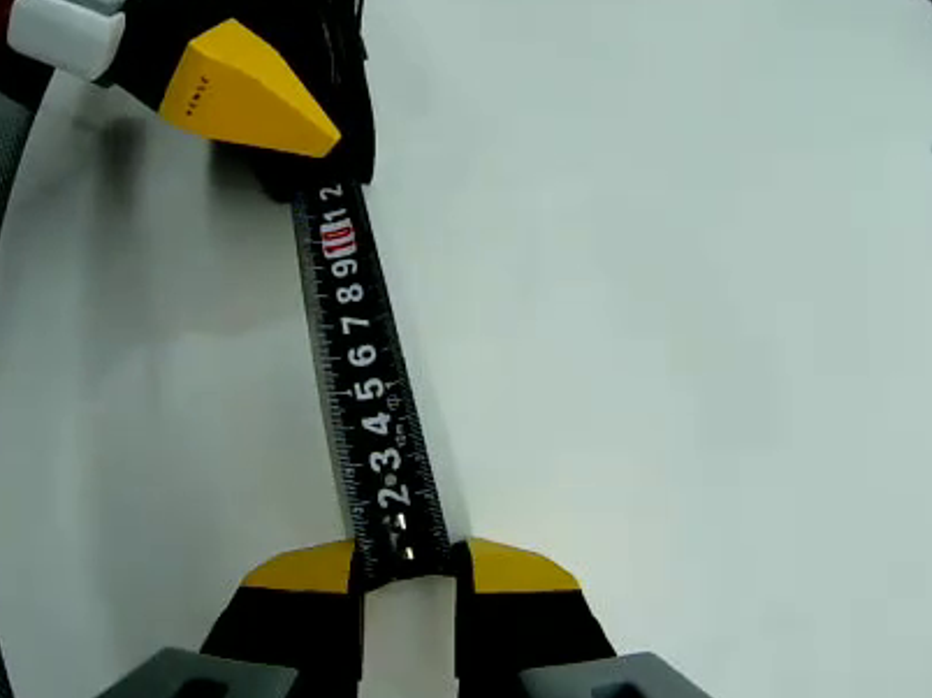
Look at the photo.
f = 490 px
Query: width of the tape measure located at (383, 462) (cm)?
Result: Somewhere near 2.4 cm.
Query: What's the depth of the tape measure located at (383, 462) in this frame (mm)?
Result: Somewhere near 119 mm.
